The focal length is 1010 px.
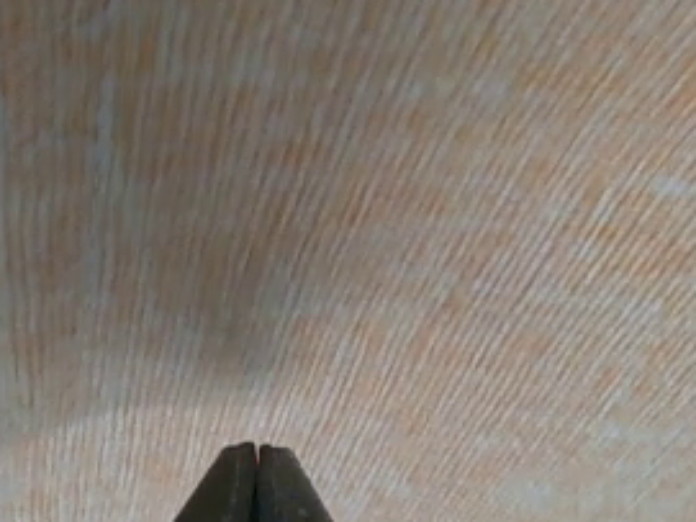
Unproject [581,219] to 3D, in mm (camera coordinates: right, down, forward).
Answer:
(29, -5, 130)

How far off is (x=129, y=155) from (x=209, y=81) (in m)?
0.015

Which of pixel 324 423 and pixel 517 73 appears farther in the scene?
pixel 324 423

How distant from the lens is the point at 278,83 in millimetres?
114

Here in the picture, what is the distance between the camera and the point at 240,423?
6.49 inches

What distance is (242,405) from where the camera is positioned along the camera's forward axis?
16.1 cm

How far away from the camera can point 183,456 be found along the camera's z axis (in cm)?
17.3

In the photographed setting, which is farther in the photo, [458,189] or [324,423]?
[324,423]

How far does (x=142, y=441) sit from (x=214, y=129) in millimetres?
71

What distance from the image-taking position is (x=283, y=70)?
11.3cm

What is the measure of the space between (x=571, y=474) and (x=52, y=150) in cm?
10.7

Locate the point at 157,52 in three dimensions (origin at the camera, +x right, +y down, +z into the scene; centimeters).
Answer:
(-2.1, -2.2, 11.0)

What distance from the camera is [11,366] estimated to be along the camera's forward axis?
15.2 cm

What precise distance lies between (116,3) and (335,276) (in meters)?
0.049

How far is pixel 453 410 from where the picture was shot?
0.532 ft

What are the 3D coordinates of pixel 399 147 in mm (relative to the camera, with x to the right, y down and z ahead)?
(5, -13, 121)

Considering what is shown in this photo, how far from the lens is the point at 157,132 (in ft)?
0.389

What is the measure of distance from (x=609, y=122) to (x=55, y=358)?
87 millimetres

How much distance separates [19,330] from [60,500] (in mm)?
51

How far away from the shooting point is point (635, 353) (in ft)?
0.495

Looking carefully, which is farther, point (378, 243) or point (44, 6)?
point (378, 243)

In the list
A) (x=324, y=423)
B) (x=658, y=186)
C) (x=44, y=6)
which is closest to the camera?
(x=44, y=6)

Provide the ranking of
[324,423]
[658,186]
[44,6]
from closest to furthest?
[44,6] < [658,186] < [324,423]
